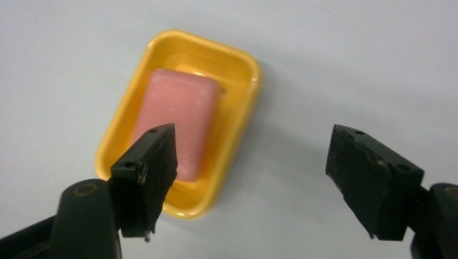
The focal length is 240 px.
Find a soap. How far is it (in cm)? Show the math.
Position in the image: (178, 118)
Endpoints: (139, 114), (206, 132)
Span in the image = √((206 - 139)² + (132 - 114)²) = 69 px
Physical span ≈ 5.0 cm
Distance from the camera = focal length × physical span / span in the image = 240 × 5.0 / 69 = 17.4 cm
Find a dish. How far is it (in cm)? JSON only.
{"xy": [243, 65], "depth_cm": 18.0}
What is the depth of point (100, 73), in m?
0.22
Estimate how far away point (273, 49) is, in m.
0.21
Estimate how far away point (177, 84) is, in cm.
16.9
